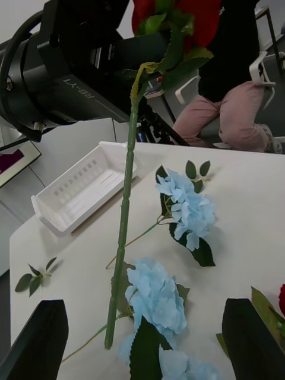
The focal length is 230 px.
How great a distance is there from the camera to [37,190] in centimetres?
236.6

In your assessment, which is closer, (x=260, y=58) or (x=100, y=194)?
(x=100, y=194)

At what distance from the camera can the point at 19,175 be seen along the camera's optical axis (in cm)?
224.9

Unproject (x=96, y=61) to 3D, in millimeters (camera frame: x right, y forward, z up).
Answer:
(-36, 195, 110)

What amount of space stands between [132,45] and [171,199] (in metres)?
0.283

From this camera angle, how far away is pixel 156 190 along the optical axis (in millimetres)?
694

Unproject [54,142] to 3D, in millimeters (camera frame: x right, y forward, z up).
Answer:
(-865, 2366, 488)

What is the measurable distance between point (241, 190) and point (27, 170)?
2.225 metres

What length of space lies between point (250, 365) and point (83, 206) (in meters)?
0.815

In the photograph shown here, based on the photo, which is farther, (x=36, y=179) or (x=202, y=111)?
(x=36, y=179)

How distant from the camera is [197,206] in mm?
407

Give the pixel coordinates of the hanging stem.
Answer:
(124, 225)

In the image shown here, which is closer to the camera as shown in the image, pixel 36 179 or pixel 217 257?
pixel 217 257

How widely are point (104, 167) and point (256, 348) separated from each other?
3.140 feet

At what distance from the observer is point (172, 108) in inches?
80.32

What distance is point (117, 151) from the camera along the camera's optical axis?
2.845ft

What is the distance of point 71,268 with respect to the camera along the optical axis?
618 mm

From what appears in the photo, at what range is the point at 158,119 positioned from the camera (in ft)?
3.753

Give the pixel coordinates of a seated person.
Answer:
(231, 113)
